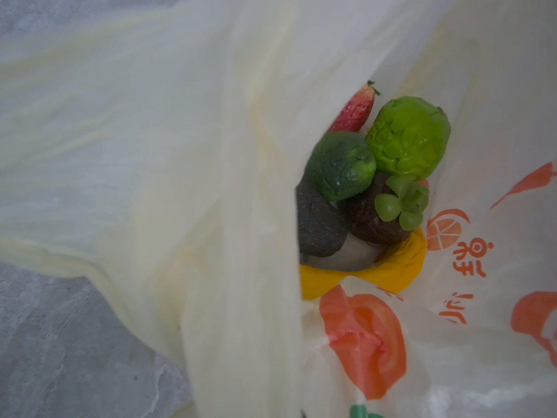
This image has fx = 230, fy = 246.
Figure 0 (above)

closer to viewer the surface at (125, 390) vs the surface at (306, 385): The surface at (306, 385).
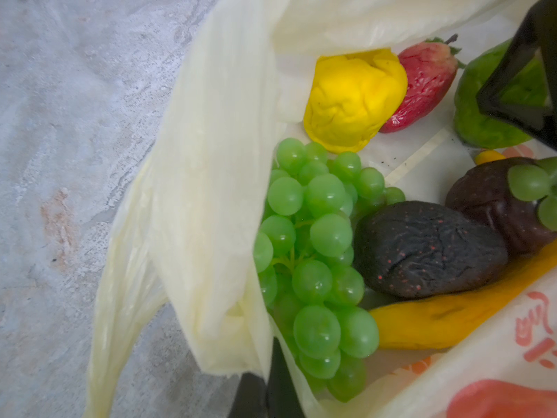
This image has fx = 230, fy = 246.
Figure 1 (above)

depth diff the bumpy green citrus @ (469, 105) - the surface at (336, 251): 3 in.
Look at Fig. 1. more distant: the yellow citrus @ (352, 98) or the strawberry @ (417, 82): The strawberry.
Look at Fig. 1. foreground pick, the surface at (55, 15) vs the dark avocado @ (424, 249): The dark avocado @ (424, 249).
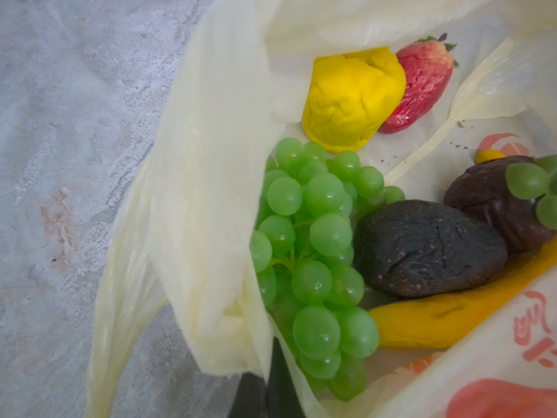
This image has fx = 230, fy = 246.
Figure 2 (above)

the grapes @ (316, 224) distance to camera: 4 in.
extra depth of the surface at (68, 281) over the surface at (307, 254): 1 in.
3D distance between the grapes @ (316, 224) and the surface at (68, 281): 6 in.
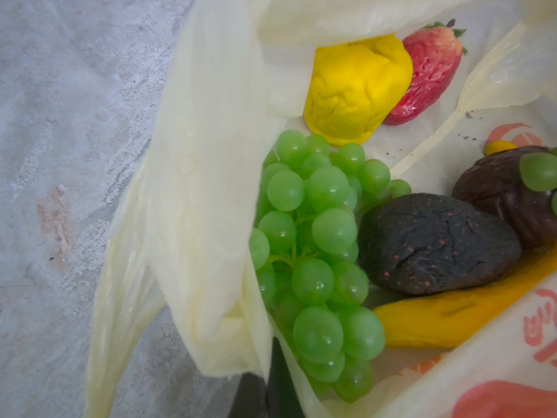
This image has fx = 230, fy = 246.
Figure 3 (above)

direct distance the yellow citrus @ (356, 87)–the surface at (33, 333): 9 in.
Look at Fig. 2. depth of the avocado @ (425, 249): 5 in.
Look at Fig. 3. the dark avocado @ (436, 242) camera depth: 5 in.
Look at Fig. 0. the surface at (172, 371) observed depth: 7 in.
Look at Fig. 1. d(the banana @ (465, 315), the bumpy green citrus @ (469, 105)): 6 in.
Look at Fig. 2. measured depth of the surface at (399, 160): 8 in.
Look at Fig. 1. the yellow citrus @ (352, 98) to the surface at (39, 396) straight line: 9 in.
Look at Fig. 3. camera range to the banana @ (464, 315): 5 in.
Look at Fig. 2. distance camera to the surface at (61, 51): 8 in.
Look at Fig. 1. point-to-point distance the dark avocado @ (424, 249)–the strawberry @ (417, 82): 5 in.
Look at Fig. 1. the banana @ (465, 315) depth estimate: 5 in.
